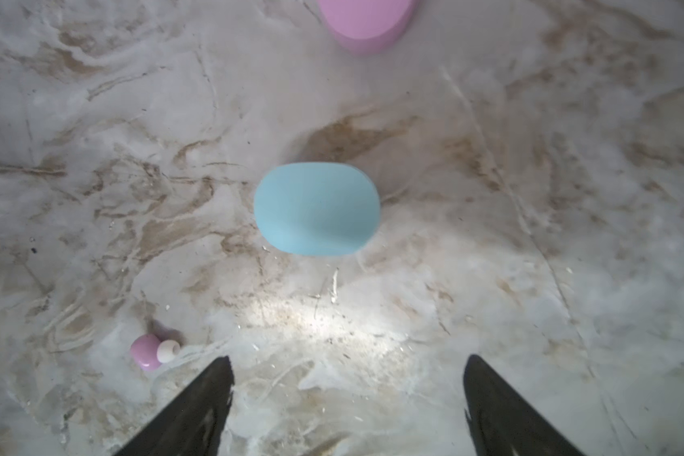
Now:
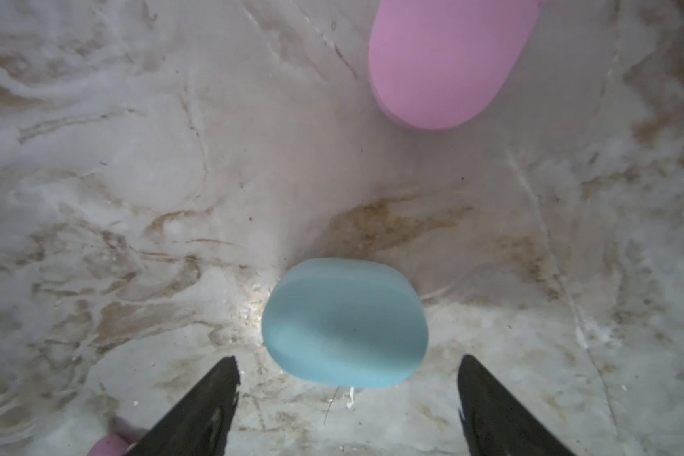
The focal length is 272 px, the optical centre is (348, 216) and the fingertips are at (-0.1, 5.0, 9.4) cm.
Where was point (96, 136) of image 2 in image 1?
[139, 89]
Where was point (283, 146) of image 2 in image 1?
[270, 82]
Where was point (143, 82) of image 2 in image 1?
[170, 45]
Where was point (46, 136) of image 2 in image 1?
[105, 93]
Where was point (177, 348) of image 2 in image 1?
[198, 256]
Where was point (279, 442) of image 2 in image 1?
[279, 337]
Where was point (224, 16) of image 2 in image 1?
out of view
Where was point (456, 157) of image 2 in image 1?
[401, 75]
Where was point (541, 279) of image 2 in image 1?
[482, 173]
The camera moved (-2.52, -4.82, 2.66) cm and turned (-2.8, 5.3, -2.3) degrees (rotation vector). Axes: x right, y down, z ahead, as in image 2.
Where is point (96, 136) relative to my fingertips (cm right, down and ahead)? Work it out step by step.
In image 1: (139, 89)
Lens distortion: small
Without the rotation = (139, 89) rotated by (2.8, -5.3, 2.3) degrees = (96, 51)
Disparity in y = 51 - 136 = -85 px
Pixels from centre = 51 - 216 = -165 px
Depth = (focal length * move down - pixels from centre * move ahead) / disparity = (272 * (-4.82) - (-165) * 2.66) / (-85) = (-1311.04 - (-438.9)) / (-85) = -872.14 / (-85) = 10.3 cm
Right of the camera: about -9.6 cm
Down from the camera: about -2.8 cm
Offset = (right, down, depth) - fingertips = (-9.6, -2.8, 10.3) - (-0.1, 5.0, 9.4) = (-9.5, -7.8, 0.9) cm
Between the fingers? no
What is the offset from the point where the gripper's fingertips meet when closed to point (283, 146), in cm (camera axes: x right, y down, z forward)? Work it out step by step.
In image 1: (270, 82)
Lens distortion: small
Without the rotation = (270, 82) rotated by (2.8, -5.3, 2.3) degrees = (246, 57)
Disparity in y = 57 - 146 = -89 px
Pixels from centre = 57 - 216 = -159 px
Depth = (focal length * move down - pixels from centre * move ahead) / disparity = (272 * (-4.82) - (-159) * 2.66) / (-89) = (-1311.04 - (-422.94)) / (-89) = -888.1 / (-89) = 10.0 cm
Right of the camera: about -2.4 cm
Down from the camera: about -2.4 cm
Offset = (right, down, depth) - fingertips = (-2.4, -2.4, 10.0) - (-0.1, 5.0, 9.4) = (-2.3, -7.4, 0.6) cm
Between the fingers? no
